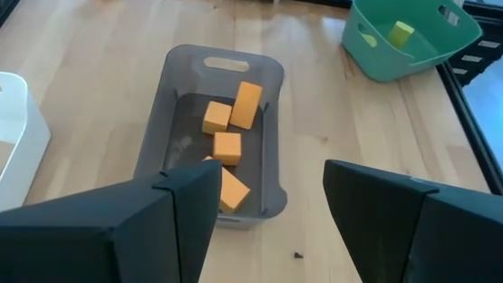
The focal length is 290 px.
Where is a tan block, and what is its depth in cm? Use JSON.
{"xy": [216, 119], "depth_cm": 36.3}
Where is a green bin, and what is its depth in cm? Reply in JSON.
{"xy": [413, 4], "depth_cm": 57.7}
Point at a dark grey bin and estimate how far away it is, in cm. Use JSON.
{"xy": [196, 83], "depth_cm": 40.6}
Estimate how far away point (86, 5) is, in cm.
49.2
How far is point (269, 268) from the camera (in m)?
0.310
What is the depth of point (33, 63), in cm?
41.1
